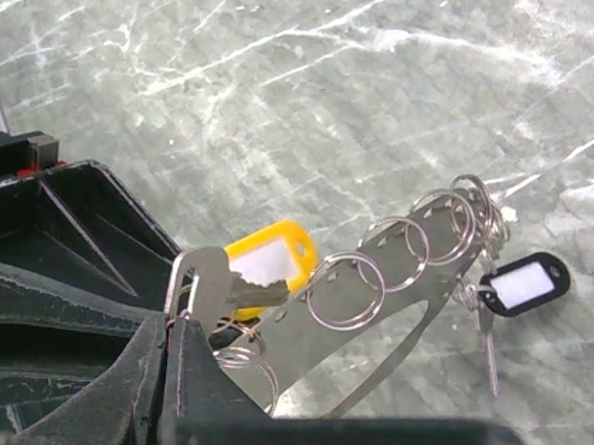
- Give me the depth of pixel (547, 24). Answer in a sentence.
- Seen from the camera, pixel (547, 24) lies at a depth of 337 millimeters.
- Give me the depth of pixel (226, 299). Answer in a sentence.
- Seen from the camera, pixel (226, 299) lies at a depth of 171 millimeters.
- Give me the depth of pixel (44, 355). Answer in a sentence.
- Seen from the camera, pixel (44, 355) lies at a depth of 165 millimeters.
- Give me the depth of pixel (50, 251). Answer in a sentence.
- Seen from the camera, pixel (50, 251) lies at a depth of 173 millimeters.
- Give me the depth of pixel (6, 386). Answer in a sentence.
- Seen from the camera, pixel (6, 386) lies at a depth of 158 millimeters.
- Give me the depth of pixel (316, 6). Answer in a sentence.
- Seen from the camera, pixel (316, 6) lies at a depth of 391 millimeters.
